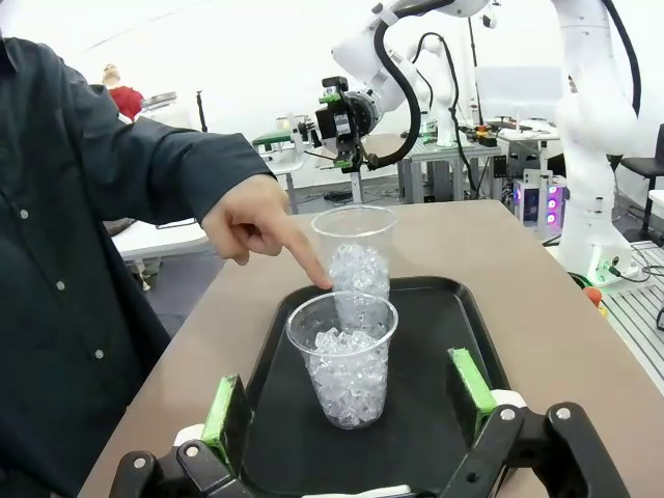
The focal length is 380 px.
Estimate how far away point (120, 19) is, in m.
2.918
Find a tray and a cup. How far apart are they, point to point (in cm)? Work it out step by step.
Tray: pixel (298, 455), depth: about 30.6 cm
Cup: pixel (356, 358), depth: about 27.9 cm
Gap in the image plane: about 11.4 cm
Depth gap = 30.6 - 27.9 = 2.7 cm
Distance = sqrt(gap in the image plane^2 + depth gap^2) = sqrt(11.4^2 + 2.7^2) = 11.7 cm
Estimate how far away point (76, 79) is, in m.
0.416
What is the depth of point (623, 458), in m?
0.222
